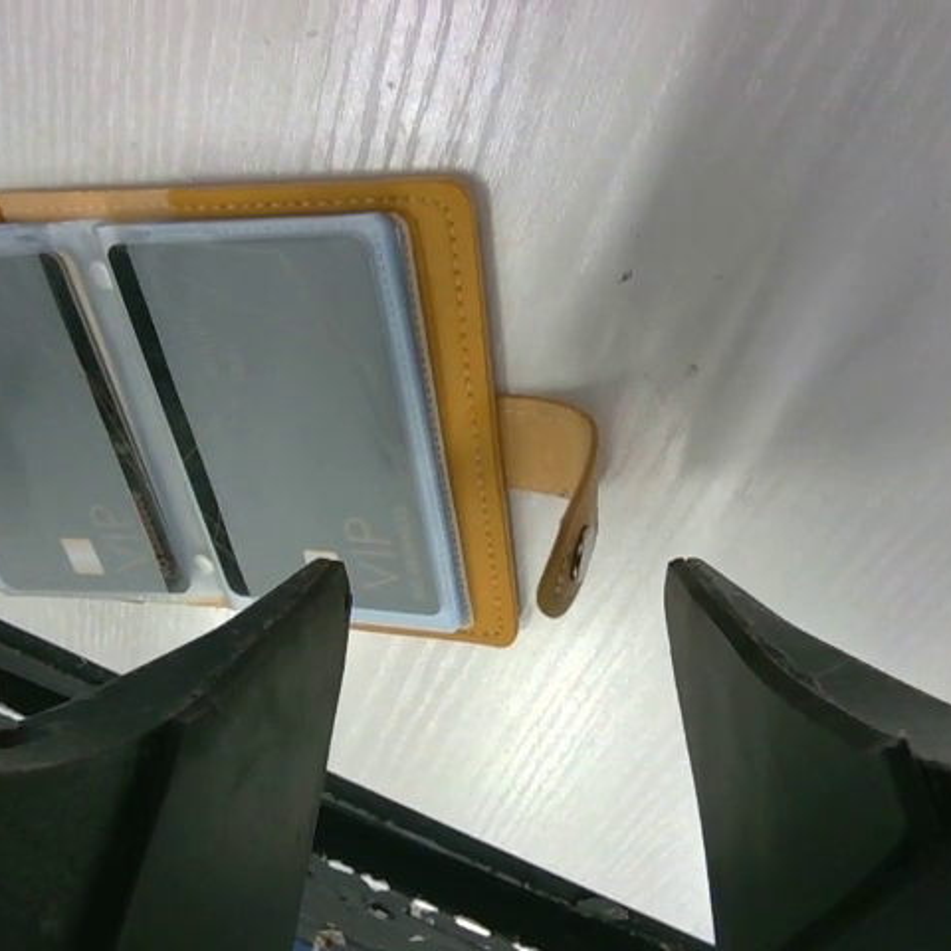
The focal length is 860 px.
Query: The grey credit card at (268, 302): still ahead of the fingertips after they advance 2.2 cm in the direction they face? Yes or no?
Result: yes
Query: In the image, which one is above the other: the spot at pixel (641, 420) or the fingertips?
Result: the spot at pixel (641, 420)
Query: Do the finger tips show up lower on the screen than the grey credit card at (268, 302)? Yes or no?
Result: yes
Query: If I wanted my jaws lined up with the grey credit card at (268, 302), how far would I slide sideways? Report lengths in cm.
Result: 4.5 cm to the left
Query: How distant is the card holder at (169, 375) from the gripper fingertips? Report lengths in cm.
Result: 8.5 cm
